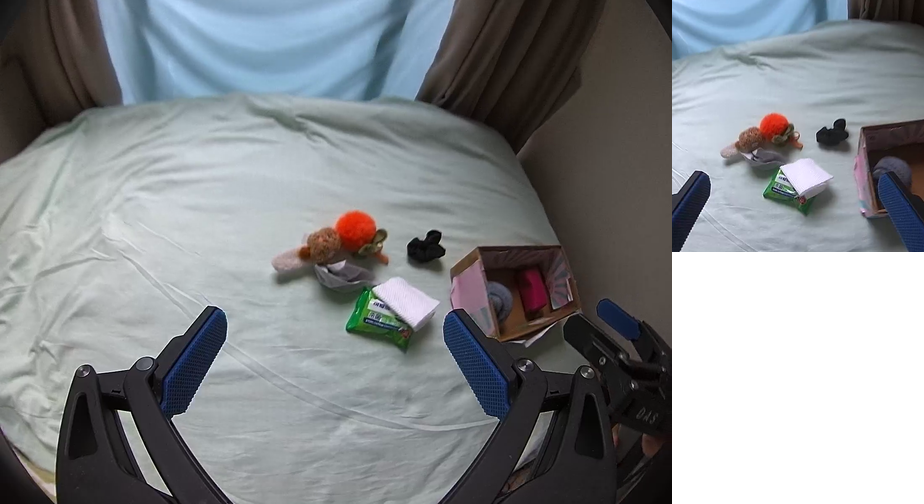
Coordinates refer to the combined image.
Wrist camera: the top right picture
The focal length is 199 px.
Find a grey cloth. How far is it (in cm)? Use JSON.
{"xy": [764, 159], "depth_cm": 44.9}
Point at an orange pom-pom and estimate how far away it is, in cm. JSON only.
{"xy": [772, 125], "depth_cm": 47.4}
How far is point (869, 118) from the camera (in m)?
0.496
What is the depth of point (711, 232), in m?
0.385
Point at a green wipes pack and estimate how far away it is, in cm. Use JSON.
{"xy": [788, 192], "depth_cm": 39.8}
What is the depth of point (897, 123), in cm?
36.7
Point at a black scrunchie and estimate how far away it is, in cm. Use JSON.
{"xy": [832, 136], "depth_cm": 46.5}
